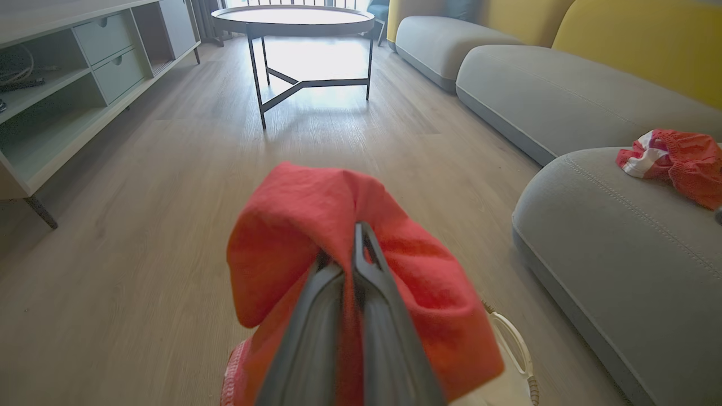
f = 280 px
The camera is separated from the surface at (77, 193) by 3.2 feet.
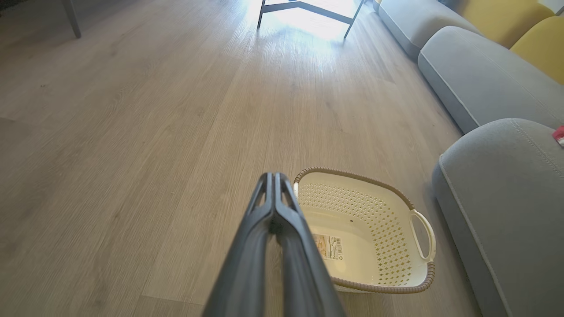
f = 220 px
The camera is separated from the surface at (348, 76) by 3.9 feet.
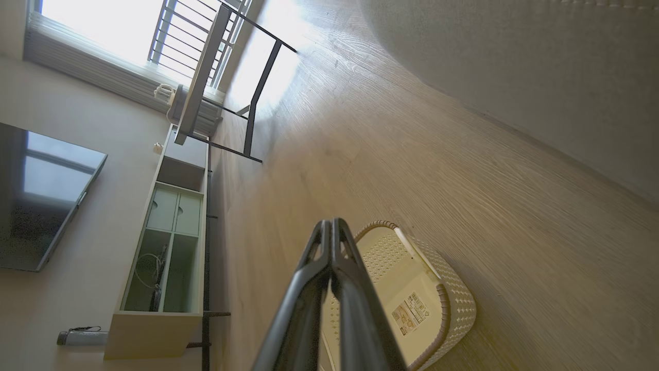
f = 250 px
The camera is separated from the surface at (148, 245) by 4.9 feet.
